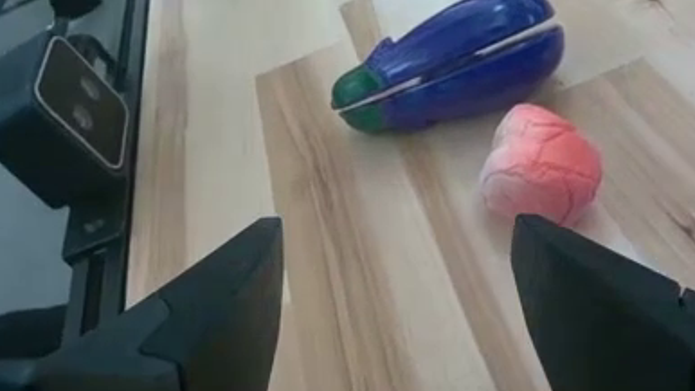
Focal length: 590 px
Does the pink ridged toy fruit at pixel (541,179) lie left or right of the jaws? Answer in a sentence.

With the gripper as reference, the pink ridged toy fruit at pixel (541,179) sits to the right.

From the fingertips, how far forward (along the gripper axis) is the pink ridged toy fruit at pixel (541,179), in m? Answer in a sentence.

The pink ridged toy fruit at pixel (541,179) lies ahead of the gripper tips, along the gripper axis, by 0.030 meters.

